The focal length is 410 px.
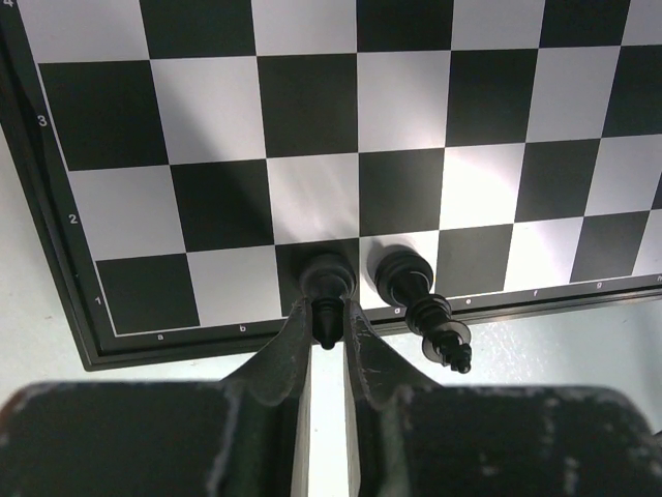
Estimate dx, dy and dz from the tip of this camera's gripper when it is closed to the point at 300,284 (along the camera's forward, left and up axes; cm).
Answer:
(2.2, 1.3, 0.4)

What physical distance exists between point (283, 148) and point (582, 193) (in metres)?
0.13

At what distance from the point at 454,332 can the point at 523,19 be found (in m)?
0.12

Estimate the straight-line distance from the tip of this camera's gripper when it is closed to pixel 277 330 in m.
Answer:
0.04

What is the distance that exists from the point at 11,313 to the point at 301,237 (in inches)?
5.40

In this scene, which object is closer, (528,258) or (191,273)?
(191,273)

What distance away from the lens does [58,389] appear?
35mm

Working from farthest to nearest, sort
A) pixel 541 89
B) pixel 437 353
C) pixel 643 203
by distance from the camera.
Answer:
pixel 643 203, pixel 541 89, pixel 437 353

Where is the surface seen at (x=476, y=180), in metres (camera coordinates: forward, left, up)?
(0.170, -0.060, 0.030)

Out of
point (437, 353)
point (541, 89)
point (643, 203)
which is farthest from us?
point (643, 203)

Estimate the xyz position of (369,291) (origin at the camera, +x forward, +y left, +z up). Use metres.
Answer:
(0.182, -0.016, -0.018)

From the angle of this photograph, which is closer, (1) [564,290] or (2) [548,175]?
(2) [548,175]

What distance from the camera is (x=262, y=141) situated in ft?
0.49

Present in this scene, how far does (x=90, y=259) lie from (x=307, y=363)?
11.3cm

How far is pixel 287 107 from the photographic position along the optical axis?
0.482ft

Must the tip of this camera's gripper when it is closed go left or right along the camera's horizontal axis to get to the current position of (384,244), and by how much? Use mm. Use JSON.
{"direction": "right", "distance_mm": 23}

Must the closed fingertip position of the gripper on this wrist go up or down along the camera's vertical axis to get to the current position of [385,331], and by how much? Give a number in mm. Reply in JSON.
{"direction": "down", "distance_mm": 20}

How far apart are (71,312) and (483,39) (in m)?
0.19

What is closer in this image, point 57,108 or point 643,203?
point 57,108

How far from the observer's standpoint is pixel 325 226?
0.17m

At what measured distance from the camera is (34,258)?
17.3 centimetres

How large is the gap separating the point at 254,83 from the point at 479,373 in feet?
0.66

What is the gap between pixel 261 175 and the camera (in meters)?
0.15

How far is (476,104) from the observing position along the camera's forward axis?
0.516 feet

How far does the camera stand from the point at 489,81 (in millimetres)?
154

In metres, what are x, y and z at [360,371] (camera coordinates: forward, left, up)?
(0.083, -0.005, -0.025)

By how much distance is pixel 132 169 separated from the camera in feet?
0.48
